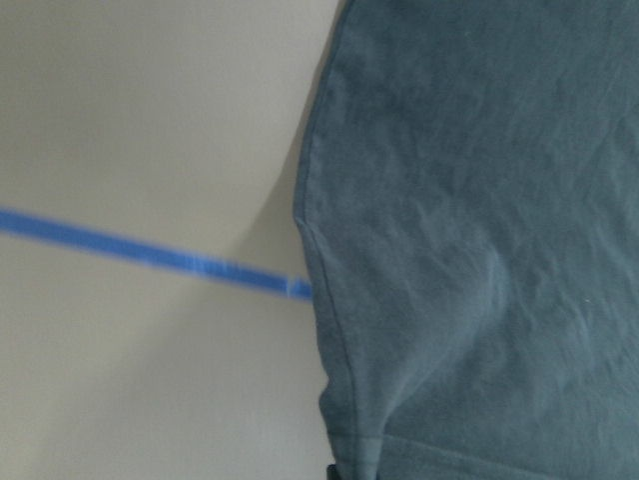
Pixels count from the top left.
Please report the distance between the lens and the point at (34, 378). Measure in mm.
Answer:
Around 205 millimeters
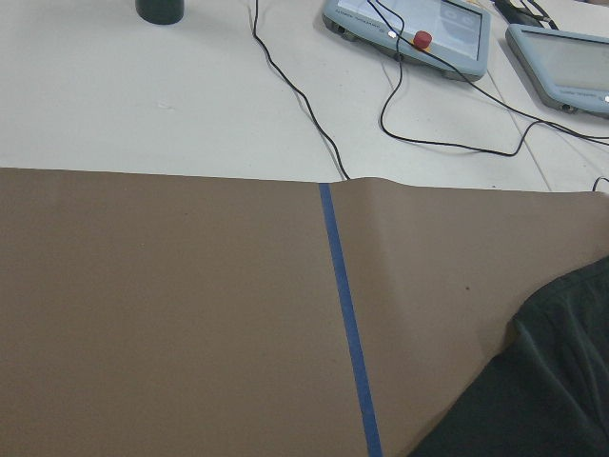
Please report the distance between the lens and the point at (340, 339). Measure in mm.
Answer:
Around 347 millimeters
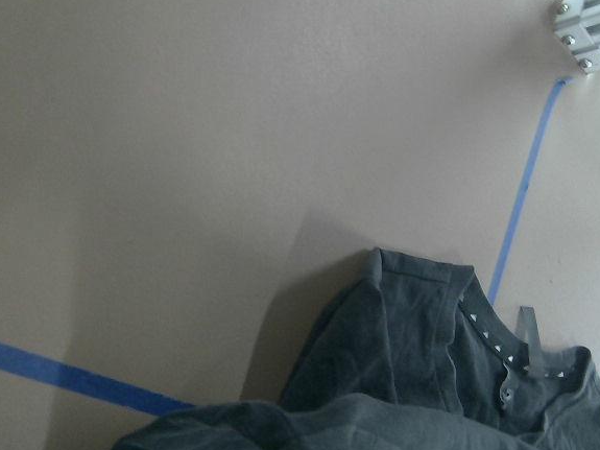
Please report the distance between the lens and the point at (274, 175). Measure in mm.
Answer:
Around 264 millimeters
